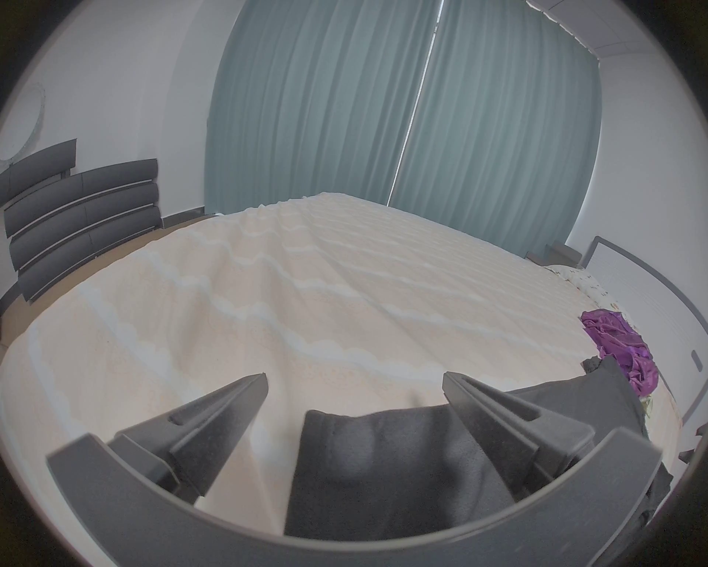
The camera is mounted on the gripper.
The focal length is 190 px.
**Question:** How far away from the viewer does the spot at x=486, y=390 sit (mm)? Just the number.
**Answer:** 66

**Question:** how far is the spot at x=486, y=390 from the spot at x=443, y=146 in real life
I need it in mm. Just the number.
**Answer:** 1502

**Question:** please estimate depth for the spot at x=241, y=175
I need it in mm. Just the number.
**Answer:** 1362

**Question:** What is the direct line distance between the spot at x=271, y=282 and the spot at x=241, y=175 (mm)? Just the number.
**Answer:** 1730

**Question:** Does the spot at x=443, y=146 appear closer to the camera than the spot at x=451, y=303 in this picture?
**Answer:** no

